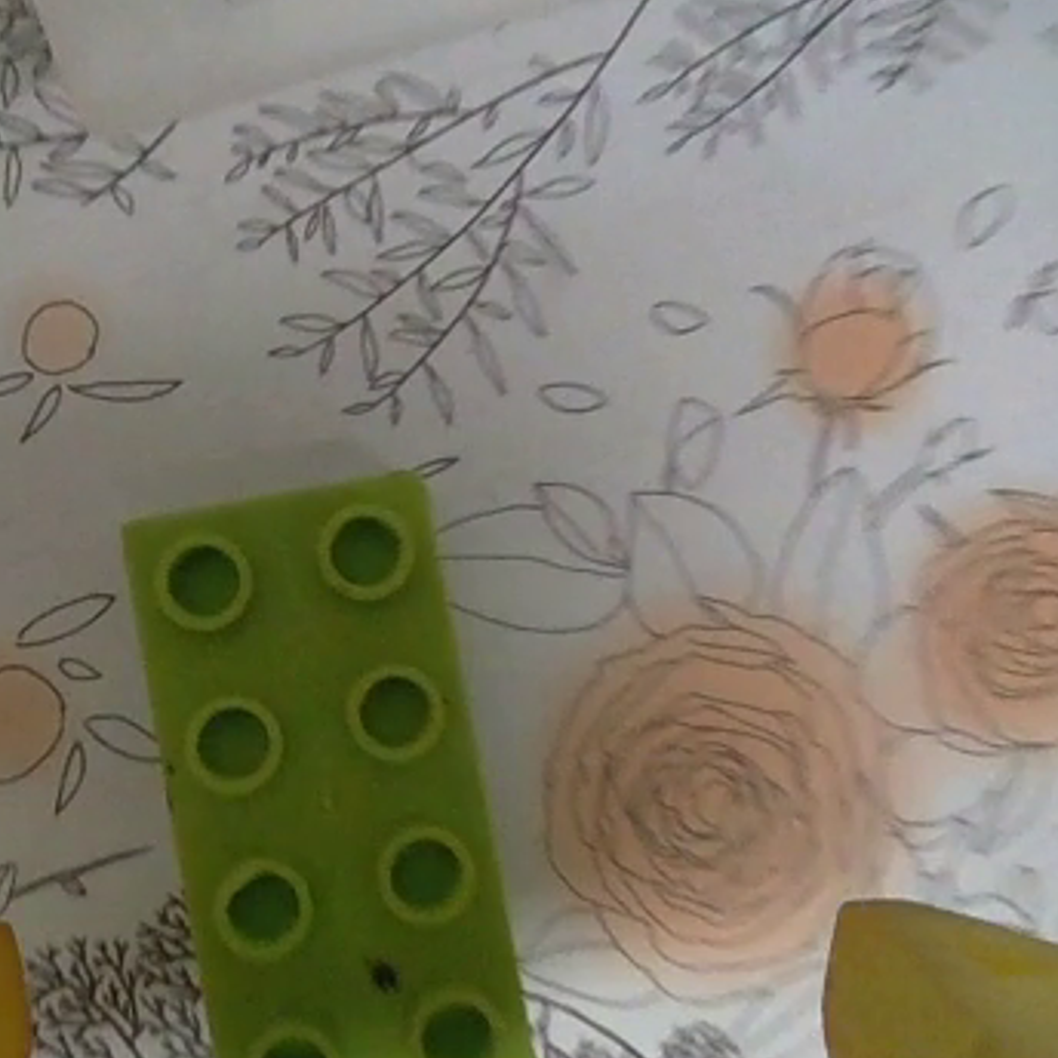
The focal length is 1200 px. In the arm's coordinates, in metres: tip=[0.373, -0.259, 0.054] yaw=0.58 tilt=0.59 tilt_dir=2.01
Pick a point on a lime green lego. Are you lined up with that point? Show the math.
Lime green lego: pixel (364, 994)
Where the gripper would land: (402, 913)
Gap right in the image ≈ -0.004 m
Gap up in the image ≈ -0.008 m
Image right, in the arm's axes = (cos(yaw), sin(yaw)) = (cos(0.58), sin(0.58)) = (0.836, 0.548)
Image up, in the arm's axes = (-sin(yaw), cos(yaw)) = (-0.548, 0.836)
Move = gap right · image right + gap up · image up = -0.004 · (0.836, 0.548) + (-0.008) · (-0.548, 0.836) = (0.001, -0.009) m
Target = tip + move = (0.373, -0.259) + (0.001, -0.009) = (0.374, -0.268) m
Distance to move = √(0.001² + (-0.009)²) = 0.009 m
Lined up (within 0.02 m)? 0.009 < 0.02, so yes
